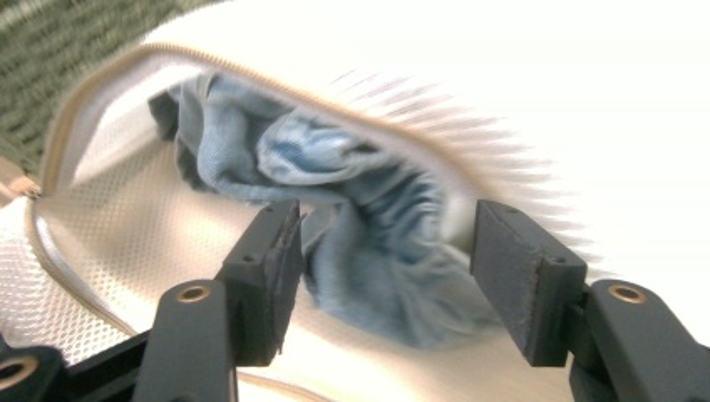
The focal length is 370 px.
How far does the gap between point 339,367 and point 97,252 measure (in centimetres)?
16.2

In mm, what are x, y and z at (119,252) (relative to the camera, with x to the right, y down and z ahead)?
(-143, 31, 220)

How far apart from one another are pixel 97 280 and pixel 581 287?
24.2 centimetres

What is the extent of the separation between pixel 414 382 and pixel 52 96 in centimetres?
26.8

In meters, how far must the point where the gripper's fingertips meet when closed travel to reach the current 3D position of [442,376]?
0.105

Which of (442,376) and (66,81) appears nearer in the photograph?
(442,376)

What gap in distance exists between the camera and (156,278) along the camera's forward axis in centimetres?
21.5

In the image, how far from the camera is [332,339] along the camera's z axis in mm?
184

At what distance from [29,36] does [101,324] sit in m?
0.168

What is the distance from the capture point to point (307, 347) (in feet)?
0.599

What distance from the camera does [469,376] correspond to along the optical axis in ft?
0.561

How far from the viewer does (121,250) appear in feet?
0.724

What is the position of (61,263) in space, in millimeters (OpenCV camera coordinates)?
(-172, 37, 212)

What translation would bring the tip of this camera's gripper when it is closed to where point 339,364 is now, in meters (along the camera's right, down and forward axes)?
(-0.016, 0.074, 0.067)

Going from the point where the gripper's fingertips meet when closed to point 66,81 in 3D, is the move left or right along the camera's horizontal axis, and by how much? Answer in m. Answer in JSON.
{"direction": "left", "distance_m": 0.188}

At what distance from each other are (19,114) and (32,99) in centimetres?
1.2

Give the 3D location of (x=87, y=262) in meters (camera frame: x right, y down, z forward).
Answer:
(-0.159, 0.037, 0.215)

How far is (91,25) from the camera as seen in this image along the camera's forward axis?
0.224 metres

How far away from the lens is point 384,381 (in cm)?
17.6

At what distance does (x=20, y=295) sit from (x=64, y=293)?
0.027 metres

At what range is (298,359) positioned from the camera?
0.588 feet

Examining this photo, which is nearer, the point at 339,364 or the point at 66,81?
the point at 339,364

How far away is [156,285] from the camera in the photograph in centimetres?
21.3
